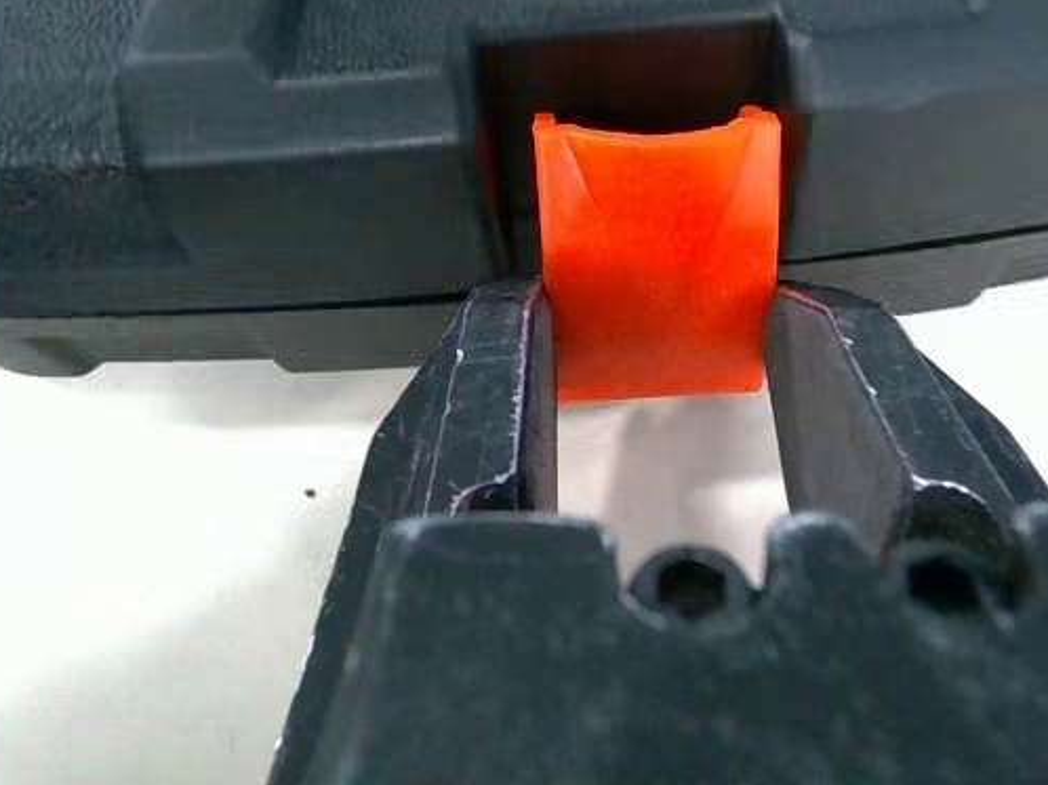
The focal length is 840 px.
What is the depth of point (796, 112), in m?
0.088
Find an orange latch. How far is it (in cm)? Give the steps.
Pixel: (659, 224)
Endpoints: (543, 258), (776, 251)
Span in the image = sqrt((776 - 543)**2 + (258 - 251)**2) = 233 px
Real span ~ 2.7 cm
Distance = focal length * real span / span in the image = 840 * 2.7 / 233 = 9.7 cm
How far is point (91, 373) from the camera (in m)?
0.142
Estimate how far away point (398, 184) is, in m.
0.090
